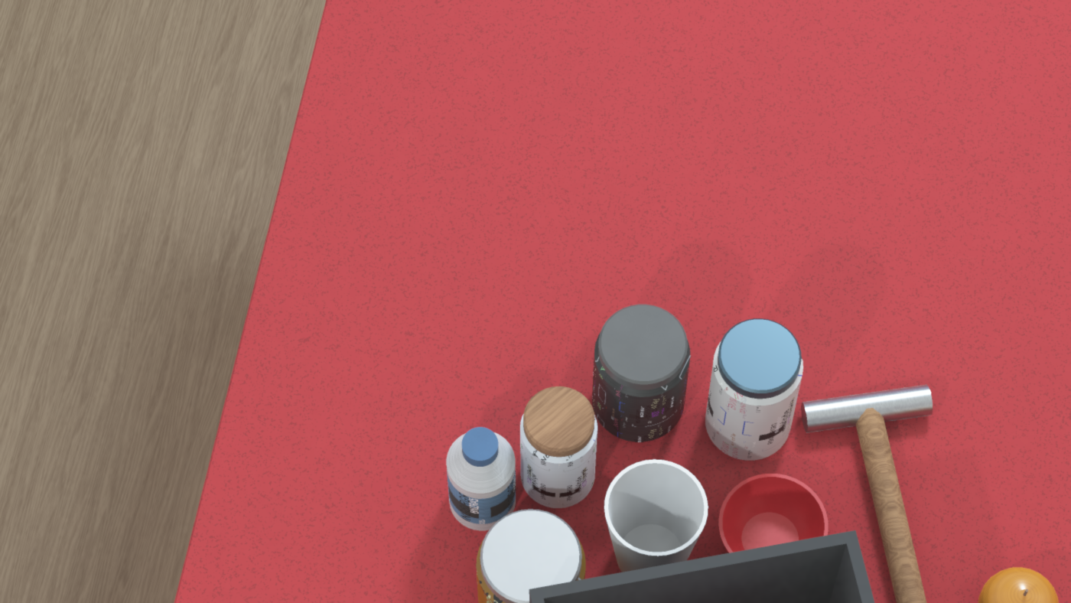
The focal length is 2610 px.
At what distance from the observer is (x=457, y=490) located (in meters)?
2.163

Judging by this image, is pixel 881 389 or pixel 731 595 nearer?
pixel 731 595

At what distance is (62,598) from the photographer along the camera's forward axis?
2997 millimetres

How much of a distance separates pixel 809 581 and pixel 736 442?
0.167m

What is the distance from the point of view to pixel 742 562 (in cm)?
202.8

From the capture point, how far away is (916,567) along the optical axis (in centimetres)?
218.4

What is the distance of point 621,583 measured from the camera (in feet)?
6.626

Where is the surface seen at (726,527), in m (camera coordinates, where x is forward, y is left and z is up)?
(2.201, -0.161, -0.191)

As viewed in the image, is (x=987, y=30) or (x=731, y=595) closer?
(x=731, y=595)

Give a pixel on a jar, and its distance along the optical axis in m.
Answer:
(527, 556), 2.106 m

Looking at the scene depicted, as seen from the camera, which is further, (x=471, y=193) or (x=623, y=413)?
(x=471, y=193)

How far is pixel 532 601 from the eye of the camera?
79.24 inches

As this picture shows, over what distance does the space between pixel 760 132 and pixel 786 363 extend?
332mm

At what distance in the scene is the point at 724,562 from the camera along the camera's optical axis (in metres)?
2.027

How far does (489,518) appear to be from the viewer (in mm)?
2198

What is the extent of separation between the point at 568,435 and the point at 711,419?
15.7cm

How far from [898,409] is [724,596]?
0.876ft

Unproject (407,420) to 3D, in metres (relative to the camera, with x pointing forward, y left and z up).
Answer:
(2.267, 0.111, -0.103)
